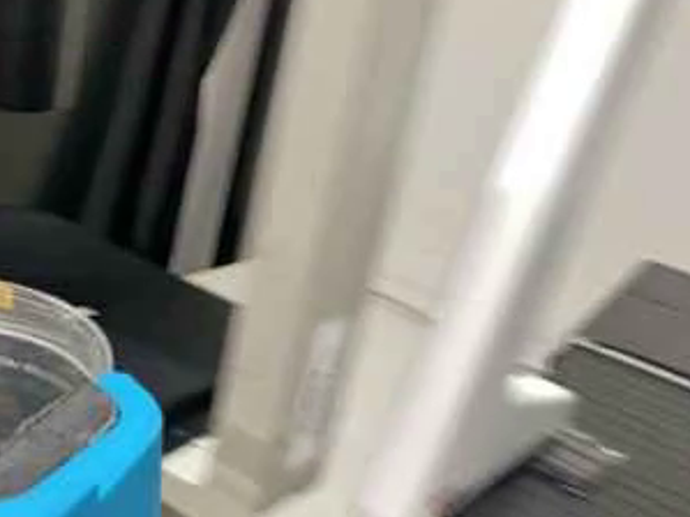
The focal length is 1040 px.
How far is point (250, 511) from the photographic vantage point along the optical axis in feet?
1.05

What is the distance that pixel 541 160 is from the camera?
0.32 m

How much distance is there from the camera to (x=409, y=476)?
33.2cm

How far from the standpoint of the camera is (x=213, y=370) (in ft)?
1.22

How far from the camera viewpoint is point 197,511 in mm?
326

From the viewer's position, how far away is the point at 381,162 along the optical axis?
1.015 feet

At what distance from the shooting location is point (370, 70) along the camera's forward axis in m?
0.28

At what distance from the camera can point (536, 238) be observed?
12.87 inches

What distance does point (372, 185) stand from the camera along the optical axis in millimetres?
310
